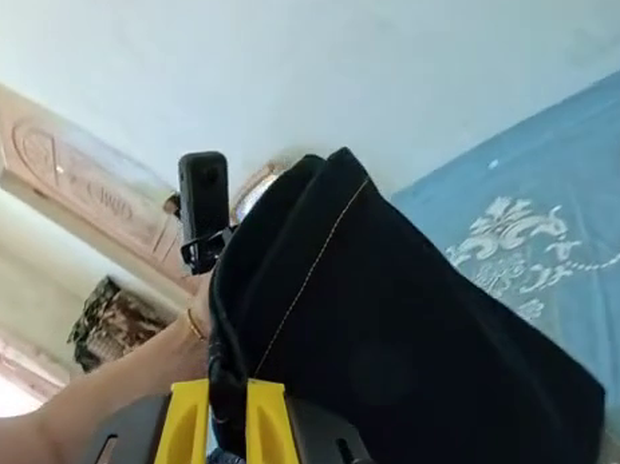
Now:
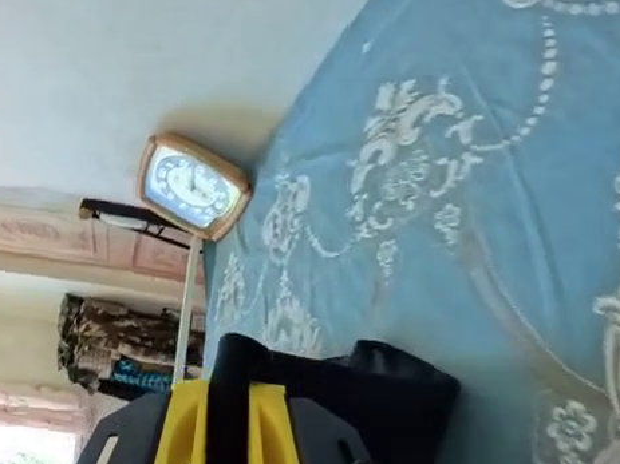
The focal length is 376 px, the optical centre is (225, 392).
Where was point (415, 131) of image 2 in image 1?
[519, 239]
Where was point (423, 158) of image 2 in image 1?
[521, 261]
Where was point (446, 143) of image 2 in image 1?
[544, 255]
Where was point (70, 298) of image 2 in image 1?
[109, 282]
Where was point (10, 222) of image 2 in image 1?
[94, 185]
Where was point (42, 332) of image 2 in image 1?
[66, 303]
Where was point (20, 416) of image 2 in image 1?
[9, 370]
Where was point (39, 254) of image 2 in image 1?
[103, 228]
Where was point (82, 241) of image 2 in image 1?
[148, 233]
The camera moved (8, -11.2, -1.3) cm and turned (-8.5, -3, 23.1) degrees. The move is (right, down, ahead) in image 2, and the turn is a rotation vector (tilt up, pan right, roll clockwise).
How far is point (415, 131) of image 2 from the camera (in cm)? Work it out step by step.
Same point in image 1: (519, 239)
Lens distortion: too large to triangulate
Estimated depth ≈ 37.6 cm
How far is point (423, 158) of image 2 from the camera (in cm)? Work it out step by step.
Same point in image 1: (521, 261)
Lens distortion: too large to triangulate
Estimated depth ≈ 36.8 cm
